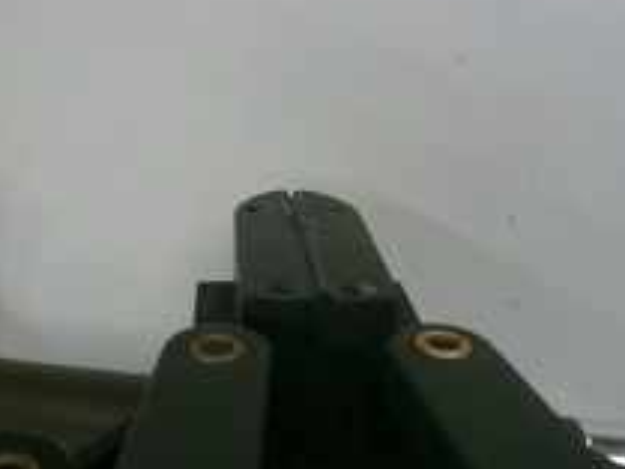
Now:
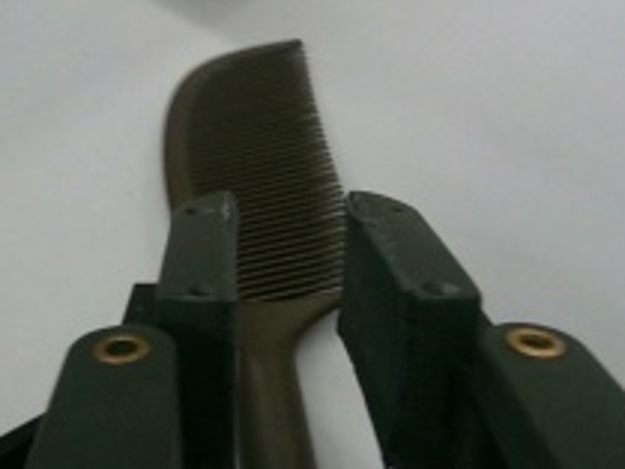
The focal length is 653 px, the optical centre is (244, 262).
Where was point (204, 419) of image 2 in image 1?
on the gripper
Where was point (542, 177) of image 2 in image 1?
hidden
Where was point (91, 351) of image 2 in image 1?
on the gripper
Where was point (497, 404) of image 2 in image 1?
on the gripper
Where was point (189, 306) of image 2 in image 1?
on the gripper
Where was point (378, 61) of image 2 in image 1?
out of view
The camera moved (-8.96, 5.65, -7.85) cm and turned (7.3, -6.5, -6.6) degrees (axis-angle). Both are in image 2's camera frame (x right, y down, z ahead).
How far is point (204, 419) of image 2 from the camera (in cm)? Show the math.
In image 1: it moves with the camera, so can't triangulate
Depth ≈ 8.2 cm
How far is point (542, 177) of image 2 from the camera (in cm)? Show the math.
In image 1: hidden, so can't triangulate
Depth ≈ 18.7 cm
